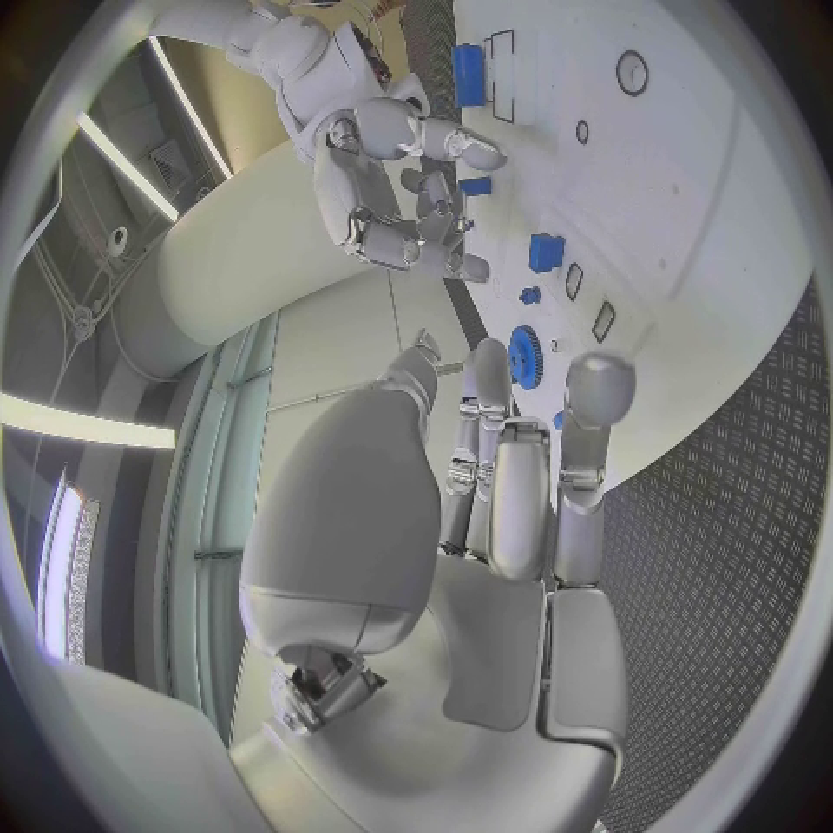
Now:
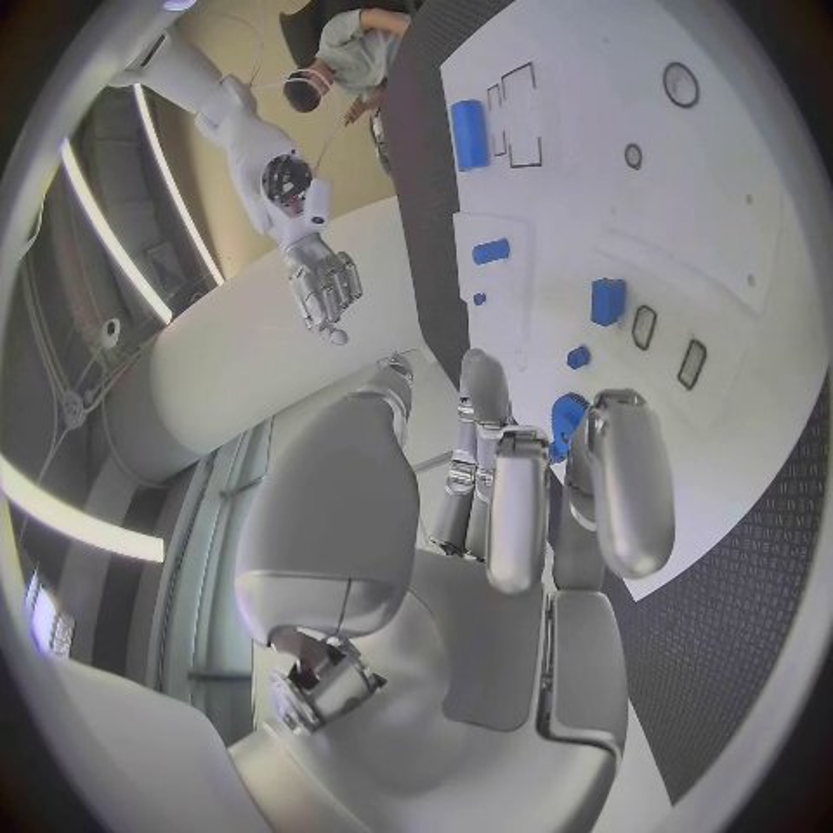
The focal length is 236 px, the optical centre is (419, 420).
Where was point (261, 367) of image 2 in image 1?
[269, 262]
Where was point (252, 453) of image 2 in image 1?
[258, 346]
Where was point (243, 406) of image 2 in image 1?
[251, 301]
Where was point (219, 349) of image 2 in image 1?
[228, 246]
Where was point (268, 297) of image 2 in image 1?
[278, 194]
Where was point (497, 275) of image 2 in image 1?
[481, 208]
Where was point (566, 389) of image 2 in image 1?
[521, 321]
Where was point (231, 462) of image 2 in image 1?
[238, 354]
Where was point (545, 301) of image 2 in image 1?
[512, 241]
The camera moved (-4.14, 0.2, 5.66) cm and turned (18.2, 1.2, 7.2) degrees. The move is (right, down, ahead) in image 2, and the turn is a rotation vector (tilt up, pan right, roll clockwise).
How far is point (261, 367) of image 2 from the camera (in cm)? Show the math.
In image 1: (269, 262)
Lens distortion: too large to triangulate
Estimated depth ≈ 117.9 cm
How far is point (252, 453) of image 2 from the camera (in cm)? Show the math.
In image 1: (258, 346)
Lens distortion: too large to triangulate
Estimated depth ≈ 185.6 cm
